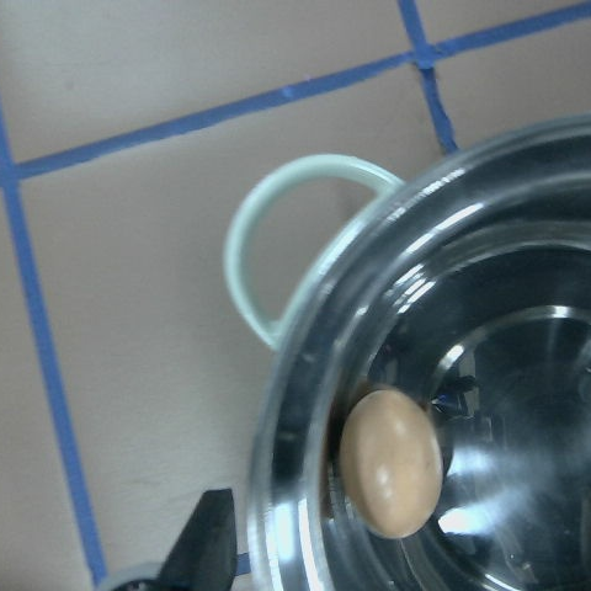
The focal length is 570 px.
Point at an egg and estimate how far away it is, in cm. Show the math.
Location: (388, 454)
Opposite edges: (390, 389), (390, 537)
Span in the image = 537 − 389 = 148 px
Actual span ≈ 5.9 cm
Depth = focal length × actual span / span in the image = 570 × 5.9 / 148 = 22.7 cm
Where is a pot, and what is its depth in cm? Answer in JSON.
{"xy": [549, 288], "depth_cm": 26.8}
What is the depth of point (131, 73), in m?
0.341
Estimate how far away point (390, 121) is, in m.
0.332
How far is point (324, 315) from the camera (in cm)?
20.2
